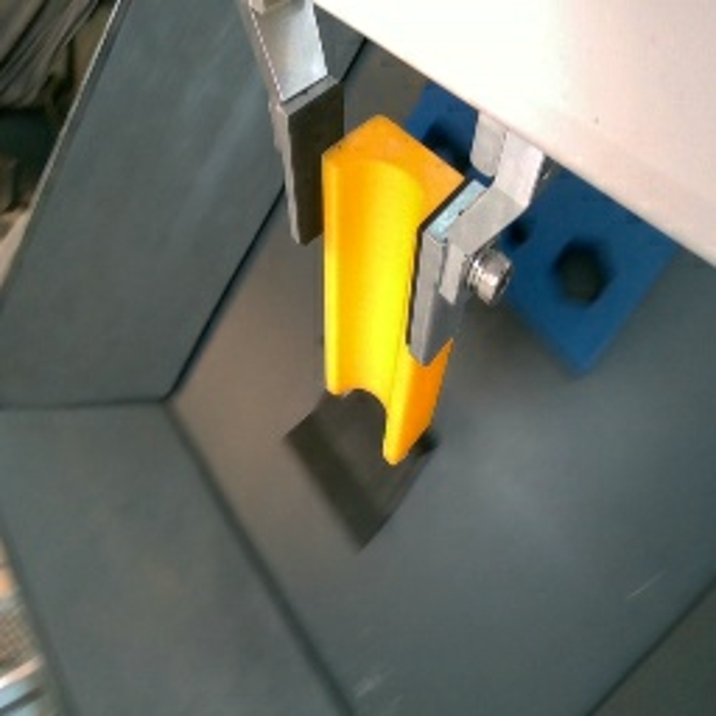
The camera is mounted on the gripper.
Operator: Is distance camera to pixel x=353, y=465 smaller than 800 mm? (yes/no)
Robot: yes
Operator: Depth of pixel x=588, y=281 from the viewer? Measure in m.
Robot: About 0.38 m.
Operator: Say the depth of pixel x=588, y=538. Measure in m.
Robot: Estimated at 0.37 m.
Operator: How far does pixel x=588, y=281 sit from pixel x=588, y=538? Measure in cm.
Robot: Around 17 cm.
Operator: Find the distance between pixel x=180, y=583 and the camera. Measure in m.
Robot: Somewhere near 0.48 m.
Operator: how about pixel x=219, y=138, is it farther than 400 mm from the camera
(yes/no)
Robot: yes
